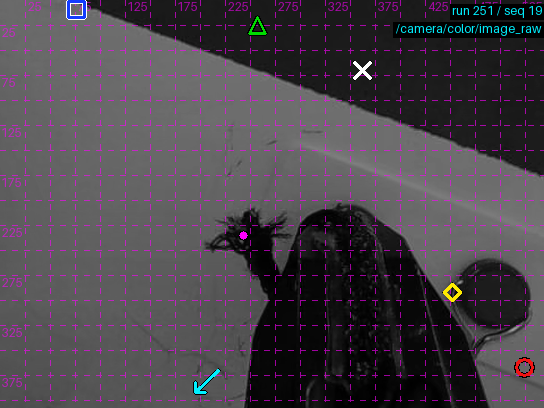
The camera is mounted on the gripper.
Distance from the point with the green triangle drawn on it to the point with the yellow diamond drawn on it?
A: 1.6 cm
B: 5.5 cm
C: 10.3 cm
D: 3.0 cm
C
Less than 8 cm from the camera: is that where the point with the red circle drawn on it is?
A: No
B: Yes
A
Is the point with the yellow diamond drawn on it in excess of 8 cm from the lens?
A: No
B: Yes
B
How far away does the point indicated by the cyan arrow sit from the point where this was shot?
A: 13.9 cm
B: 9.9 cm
A
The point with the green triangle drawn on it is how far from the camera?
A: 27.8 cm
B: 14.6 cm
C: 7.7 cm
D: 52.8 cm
B
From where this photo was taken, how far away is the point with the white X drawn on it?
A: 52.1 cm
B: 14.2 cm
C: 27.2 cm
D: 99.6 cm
B
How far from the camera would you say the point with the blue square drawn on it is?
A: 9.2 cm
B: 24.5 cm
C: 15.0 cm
C
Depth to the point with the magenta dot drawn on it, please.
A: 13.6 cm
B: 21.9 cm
A
